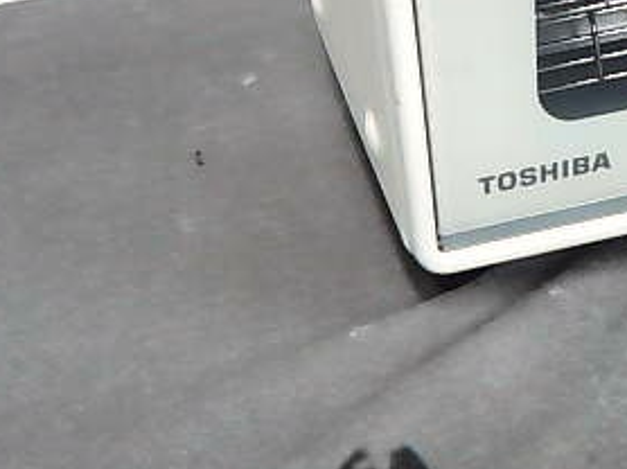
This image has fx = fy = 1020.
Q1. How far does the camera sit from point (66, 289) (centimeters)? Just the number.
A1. 38.9

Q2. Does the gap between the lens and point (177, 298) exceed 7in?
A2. Yes

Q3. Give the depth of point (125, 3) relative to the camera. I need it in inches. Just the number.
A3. 25.8

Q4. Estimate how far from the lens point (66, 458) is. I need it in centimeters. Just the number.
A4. 31.1

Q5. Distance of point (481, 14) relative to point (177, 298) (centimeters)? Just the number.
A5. 16.0

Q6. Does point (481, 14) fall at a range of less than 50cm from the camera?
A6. Yes

